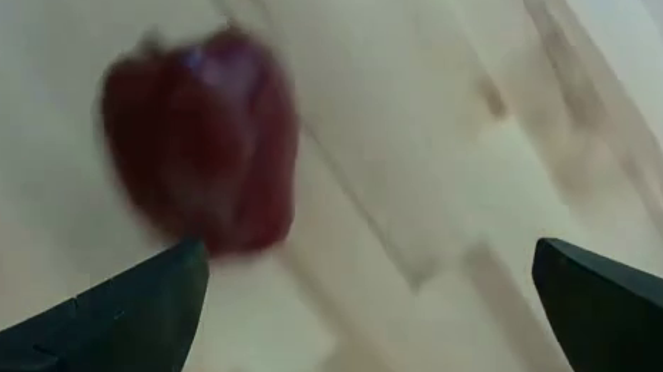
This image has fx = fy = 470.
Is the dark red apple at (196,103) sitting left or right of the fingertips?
From what I can see, left.

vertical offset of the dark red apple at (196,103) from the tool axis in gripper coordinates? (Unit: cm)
It's 3.0cm up.

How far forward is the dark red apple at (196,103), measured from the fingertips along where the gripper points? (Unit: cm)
4.6cm or so.

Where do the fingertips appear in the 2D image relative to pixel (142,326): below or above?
In the 2D image, the fingertips are above pixel (142,326).

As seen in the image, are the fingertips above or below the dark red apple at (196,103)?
In the image, the fingertips are below the dark red apple at (196,103).

